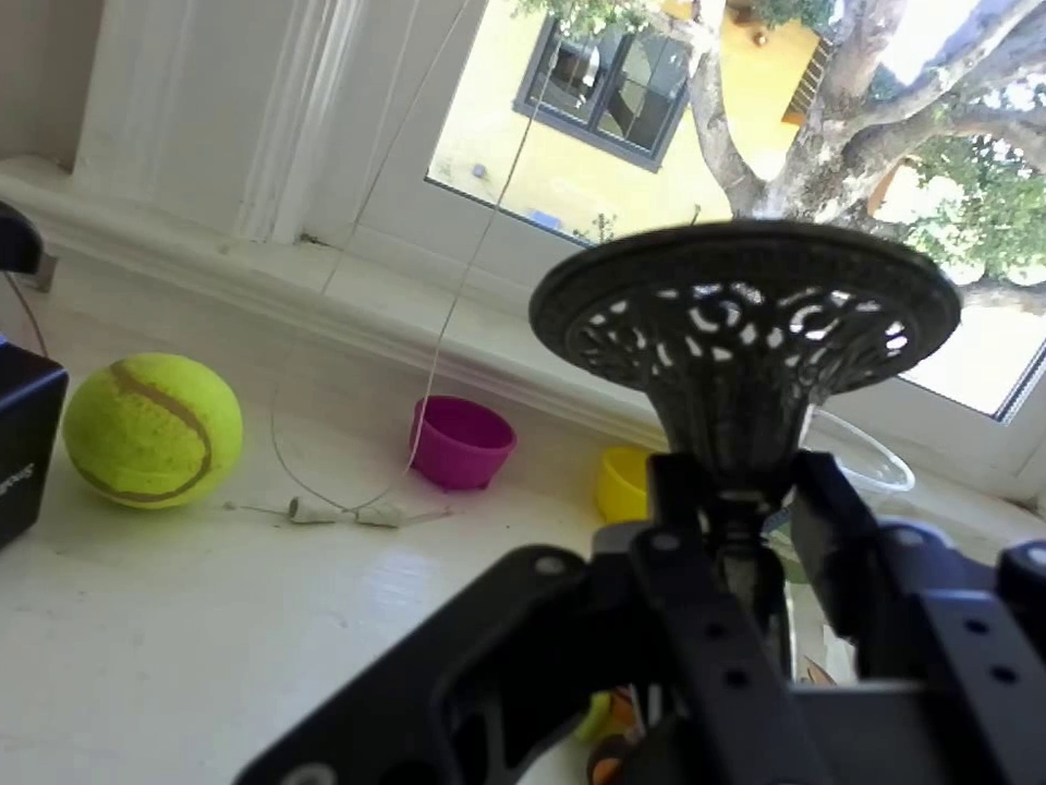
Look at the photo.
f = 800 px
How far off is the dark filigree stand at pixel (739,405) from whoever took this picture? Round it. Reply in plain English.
6 inches or so.

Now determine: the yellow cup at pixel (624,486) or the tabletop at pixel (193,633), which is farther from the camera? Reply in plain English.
The yellow cup is more distant.

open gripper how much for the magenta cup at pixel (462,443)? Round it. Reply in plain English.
Around 2 inches, I'd say.

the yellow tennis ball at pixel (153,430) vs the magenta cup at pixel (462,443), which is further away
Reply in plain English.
The farther one is the magenta cup.

